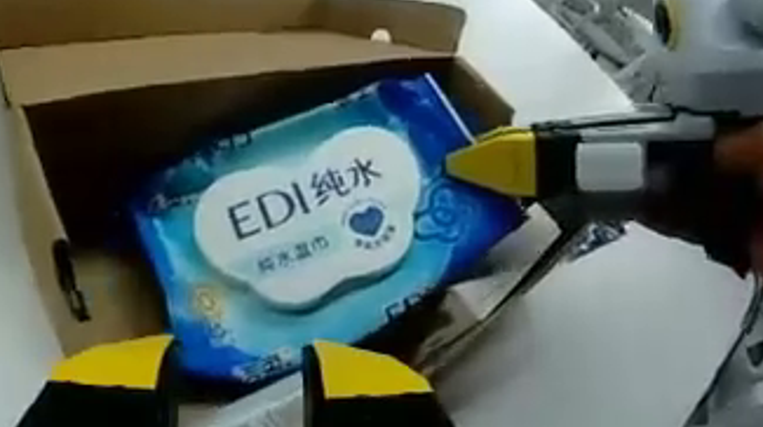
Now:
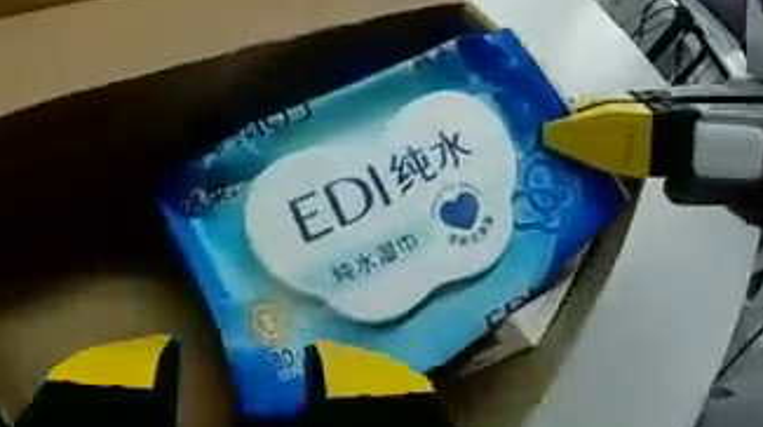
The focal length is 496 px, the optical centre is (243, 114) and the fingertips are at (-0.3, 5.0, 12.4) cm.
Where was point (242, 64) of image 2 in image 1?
[241, 91]
